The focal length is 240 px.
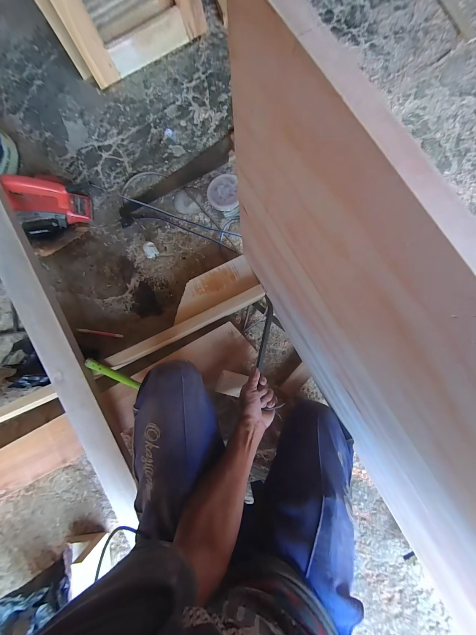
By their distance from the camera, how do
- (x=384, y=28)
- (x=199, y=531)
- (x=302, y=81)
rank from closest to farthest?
(x=302, y=81) < (x=199, y=531) < (x=384, y=28)

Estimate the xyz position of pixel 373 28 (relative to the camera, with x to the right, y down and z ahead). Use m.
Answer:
(0.427, -0.900, 0.790)

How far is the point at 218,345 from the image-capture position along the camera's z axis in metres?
0.616

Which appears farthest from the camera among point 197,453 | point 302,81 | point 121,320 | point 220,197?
point 121,320

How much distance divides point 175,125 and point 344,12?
2.118ft

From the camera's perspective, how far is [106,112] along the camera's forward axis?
2.657 feet

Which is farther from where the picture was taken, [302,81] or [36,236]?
[36,236]

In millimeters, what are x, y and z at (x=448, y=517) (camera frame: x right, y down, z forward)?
(269, 257, 284)

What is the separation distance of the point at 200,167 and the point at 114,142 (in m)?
0.294

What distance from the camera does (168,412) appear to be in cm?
41.9

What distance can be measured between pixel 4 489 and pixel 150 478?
53.6 cm

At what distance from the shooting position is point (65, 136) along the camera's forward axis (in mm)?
815

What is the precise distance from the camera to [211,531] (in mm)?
329

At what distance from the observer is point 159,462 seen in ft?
1.274

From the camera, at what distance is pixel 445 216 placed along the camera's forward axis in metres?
0.134

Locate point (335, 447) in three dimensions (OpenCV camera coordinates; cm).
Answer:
(20.8, 28.0, 48.7)

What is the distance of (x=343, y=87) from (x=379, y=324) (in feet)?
0.598

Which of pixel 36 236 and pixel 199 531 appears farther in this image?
pixel 36 236

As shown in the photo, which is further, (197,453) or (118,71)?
(118,71)

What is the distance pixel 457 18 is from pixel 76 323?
1.458m

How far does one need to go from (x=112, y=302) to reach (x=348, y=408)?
0.684 meters

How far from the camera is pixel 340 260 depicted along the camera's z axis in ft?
0.788

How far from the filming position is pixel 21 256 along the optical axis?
562 mm
